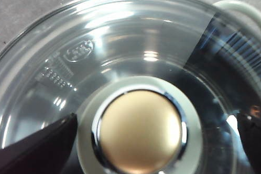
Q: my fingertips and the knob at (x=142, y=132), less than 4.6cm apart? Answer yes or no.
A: Yes.
